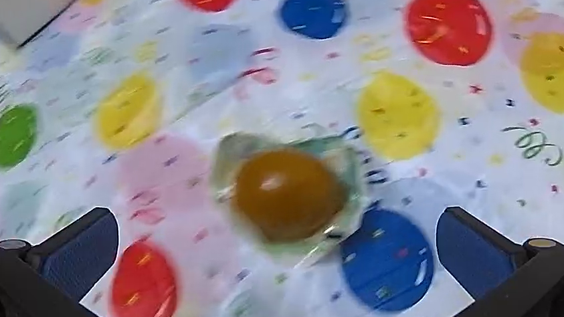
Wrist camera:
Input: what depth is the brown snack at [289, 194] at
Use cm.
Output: Roughly 19.3 cm.
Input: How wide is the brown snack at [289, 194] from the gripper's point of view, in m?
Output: Roughly 0.041 m.
